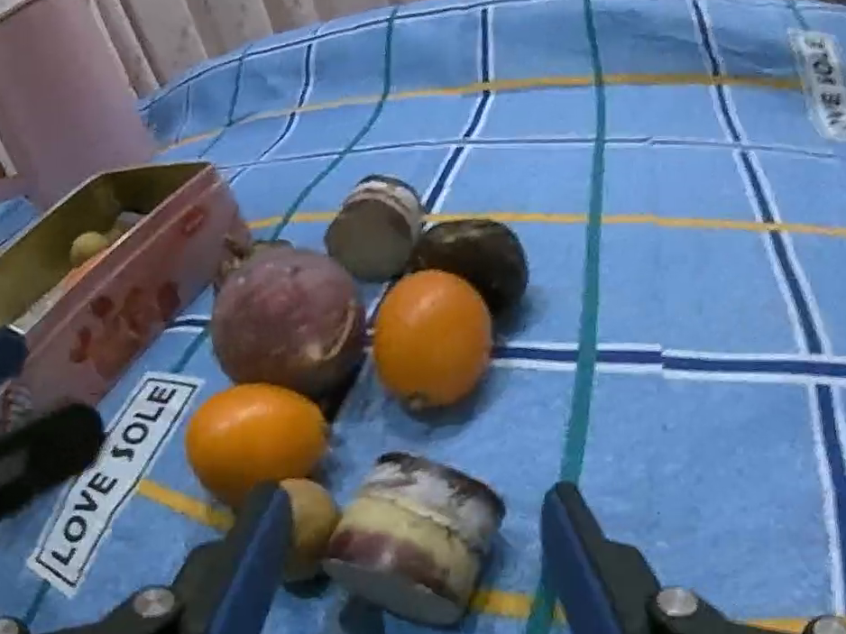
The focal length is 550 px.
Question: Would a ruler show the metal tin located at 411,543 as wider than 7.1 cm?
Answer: no

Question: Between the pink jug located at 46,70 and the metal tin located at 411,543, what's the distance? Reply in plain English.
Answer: The pink jug located at 46,70 and the metal tin located at 411,543 are 50.2 cm apart.

